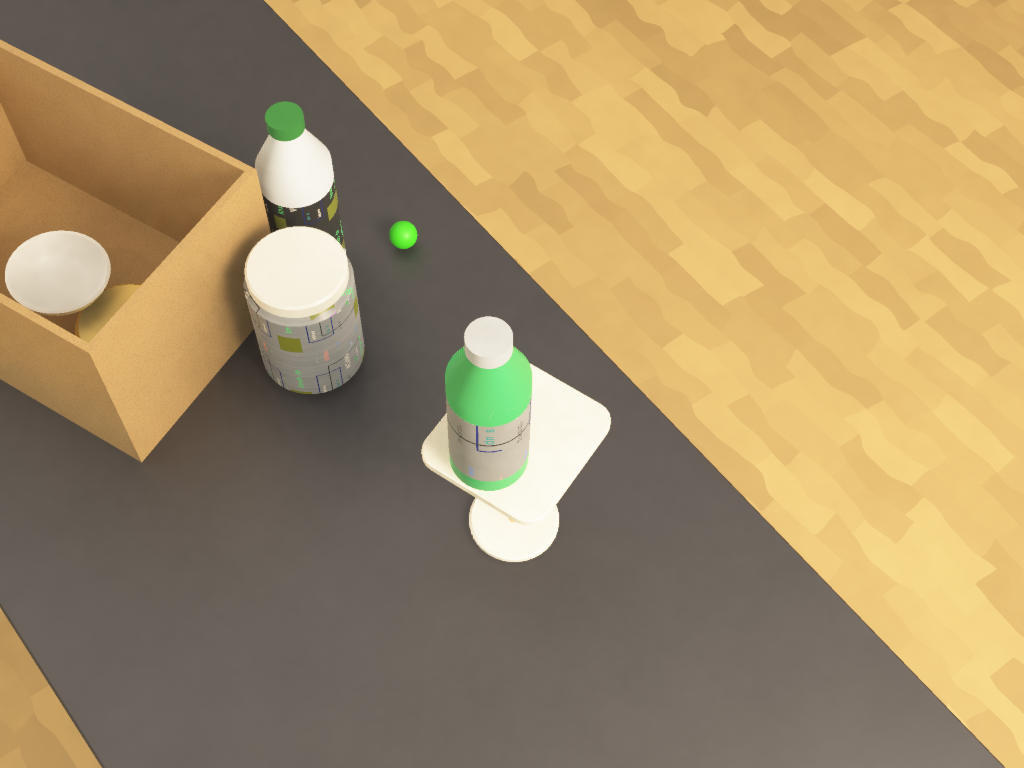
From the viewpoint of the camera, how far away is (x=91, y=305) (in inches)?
45.64

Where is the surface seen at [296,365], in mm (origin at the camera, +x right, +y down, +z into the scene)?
(-177, -15, 1115)

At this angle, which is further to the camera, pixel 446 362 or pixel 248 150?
pixel 248 150

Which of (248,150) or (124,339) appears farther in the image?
(248,150)

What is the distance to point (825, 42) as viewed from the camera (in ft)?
7.679

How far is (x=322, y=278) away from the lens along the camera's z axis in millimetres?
1064

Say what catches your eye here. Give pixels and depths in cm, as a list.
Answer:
- bottle [488, 407]: 85.6 cm

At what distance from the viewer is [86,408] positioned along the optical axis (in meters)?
1.092

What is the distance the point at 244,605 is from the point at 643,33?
1562 millimetres

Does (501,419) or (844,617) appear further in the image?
(844,617)

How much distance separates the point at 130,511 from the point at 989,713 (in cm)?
116.4

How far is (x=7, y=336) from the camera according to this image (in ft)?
3.469

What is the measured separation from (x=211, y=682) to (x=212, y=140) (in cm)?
53.7

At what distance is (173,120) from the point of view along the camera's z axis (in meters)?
1.315

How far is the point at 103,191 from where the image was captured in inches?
48.91

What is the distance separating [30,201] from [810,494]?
1.120 m

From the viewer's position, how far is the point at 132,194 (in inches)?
47.77

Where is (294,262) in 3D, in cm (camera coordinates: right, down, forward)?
(-17.1, -9.6, 107.2)
